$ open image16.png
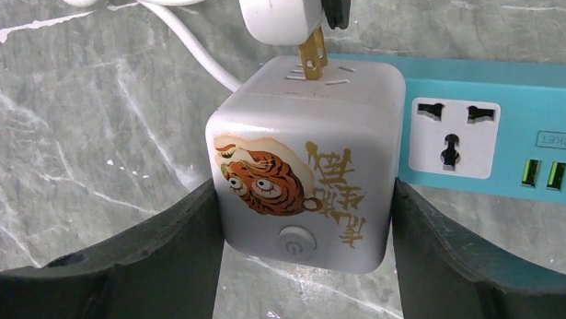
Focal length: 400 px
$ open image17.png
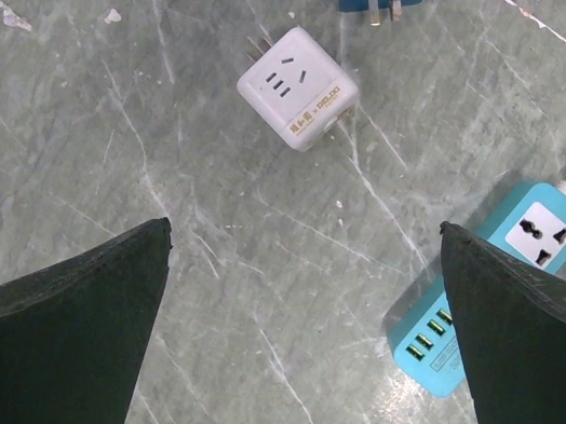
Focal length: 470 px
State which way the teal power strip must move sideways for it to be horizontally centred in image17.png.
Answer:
Left.
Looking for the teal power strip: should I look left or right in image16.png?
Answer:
Right.
